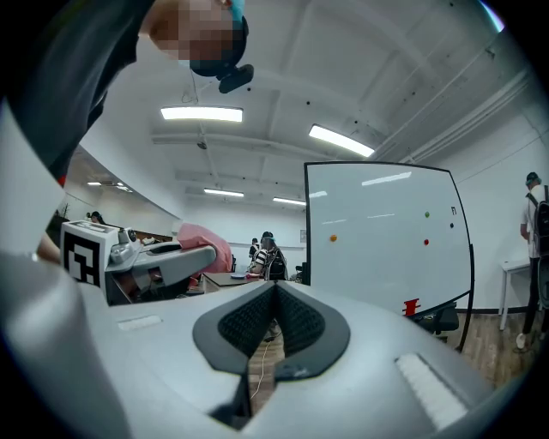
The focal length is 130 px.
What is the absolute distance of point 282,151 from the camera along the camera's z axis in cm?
304.3

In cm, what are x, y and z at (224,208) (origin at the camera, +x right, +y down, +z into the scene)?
(-201.9, -36.2, 500.1)

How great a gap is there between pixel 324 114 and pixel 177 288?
319.4cm

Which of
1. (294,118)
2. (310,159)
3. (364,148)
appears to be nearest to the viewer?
(364,148)

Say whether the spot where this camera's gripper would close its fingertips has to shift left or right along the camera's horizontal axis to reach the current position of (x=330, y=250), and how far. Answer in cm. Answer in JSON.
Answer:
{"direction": "right", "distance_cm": 28.2}

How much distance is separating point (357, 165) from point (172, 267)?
926mm

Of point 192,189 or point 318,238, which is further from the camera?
point 192,189

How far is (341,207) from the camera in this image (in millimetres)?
642

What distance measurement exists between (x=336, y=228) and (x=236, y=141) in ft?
10.155

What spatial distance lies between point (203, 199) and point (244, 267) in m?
3.198

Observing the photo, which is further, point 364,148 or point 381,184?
point 364,148

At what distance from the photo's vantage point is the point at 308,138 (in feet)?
8.978

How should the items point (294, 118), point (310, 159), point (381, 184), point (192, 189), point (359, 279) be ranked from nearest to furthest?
1. point (359, 279)
2. point (381, 184)
3. point (294, 118)
4. point (310, 159)
5. point (192, 189)

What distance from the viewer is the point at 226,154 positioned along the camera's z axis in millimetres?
3160

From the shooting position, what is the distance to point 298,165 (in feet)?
11.774

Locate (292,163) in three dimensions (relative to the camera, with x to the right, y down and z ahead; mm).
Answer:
(500, -1558, 3519)

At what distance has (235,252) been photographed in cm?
476.2

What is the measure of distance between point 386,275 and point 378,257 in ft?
0.332

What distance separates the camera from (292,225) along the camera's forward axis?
559.2 cm

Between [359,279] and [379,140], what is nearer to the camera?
[359,279]

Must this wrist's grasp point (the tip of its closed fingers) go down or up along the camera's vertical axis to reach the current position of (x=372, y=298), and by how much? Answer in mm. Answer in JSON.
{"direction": "down", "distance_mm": 339}

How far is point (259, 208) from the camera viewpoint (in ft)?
17.570

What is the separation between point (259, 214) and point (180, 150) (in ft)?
11.707

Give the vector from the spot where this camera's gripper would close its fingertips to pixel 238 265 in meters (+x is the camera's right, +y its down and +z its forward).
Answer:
(-1.379, 1.757, 4.549)

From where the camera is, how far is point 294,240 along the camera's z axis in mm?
5446

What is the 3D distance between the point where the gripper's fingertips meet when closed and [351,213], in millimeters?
661

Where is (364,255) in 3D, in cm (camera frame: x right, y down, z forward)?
(44.1, 18.7, 54.4)
